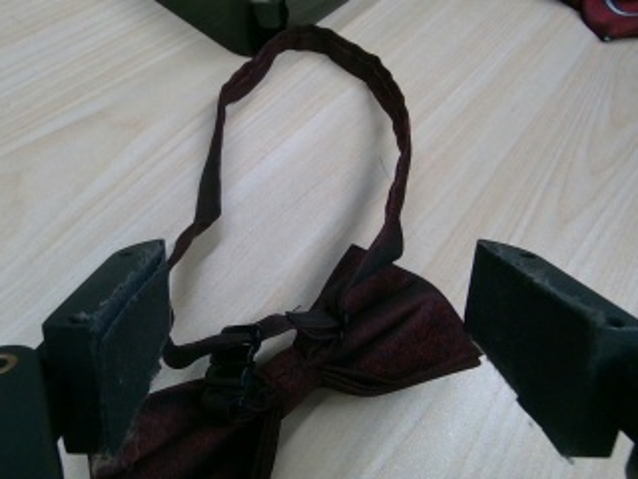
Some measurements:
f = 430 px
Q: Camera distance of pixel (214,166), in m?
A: About 0.178m from the camera.
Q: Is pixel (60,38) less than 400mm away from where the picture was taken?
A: yep
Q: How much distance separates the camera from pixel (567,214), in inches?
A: 8.1in or so.
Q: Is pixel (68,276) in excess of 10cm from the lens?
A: yep
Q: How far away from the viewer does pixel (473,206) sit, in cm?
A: The camera is 19.7cm from pixel (473,206).
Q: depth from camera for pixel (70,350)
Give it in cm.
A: Pixel (70,350) sits about 6.1cm away.
